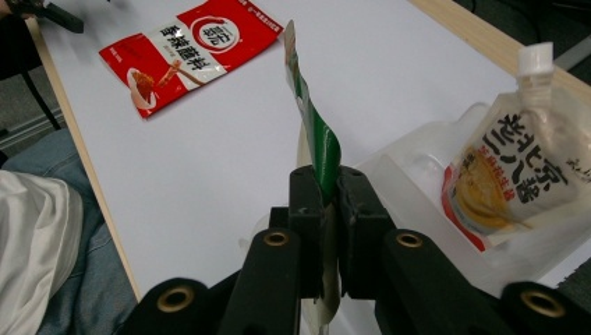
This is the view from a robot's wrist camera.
Q1. Locate the spouted pouch with one point.
A1. (523, 157)

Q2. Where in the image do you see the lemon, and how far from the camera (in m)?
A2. I don't see a lemon.

